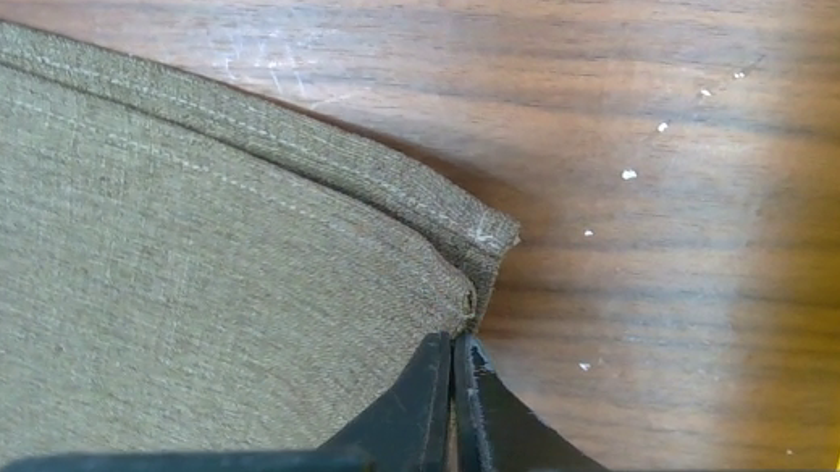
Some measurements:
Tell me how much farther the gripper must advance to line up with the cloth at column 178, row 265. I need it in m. 0.039 metres
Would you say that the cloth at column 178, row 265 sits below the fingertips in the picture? No
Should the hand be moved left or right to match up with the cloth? Left
